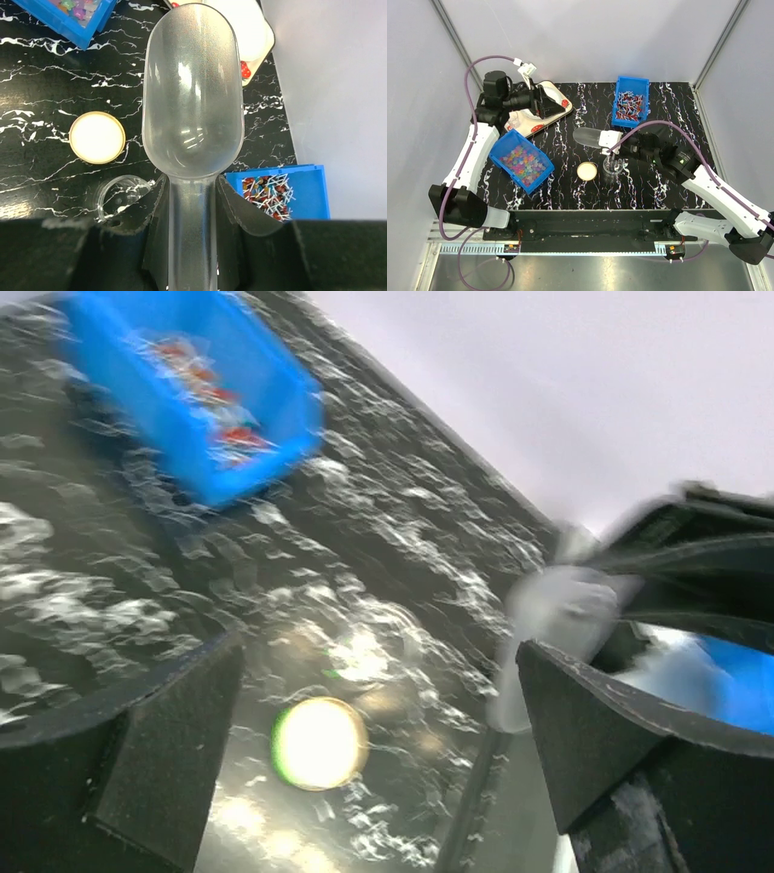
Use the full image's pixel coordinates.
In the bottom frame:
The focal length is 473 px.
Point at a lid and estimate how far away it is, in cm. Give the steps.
Pixel: (318, 741)
Opposite edges: (311, 698), (327, 789)
Apparent size = sqrt((327 - 311)^2 + (789 - 698)^2) = 92 px
True size ≈ 8.8 cm
Distance = focal length * true size / apparent size = 473 * 8.8 / 92 = 45.2 cm
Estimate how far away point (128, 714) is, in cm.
8.8
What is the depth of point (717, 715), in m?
0.85
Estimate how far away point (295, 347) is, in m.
0.70
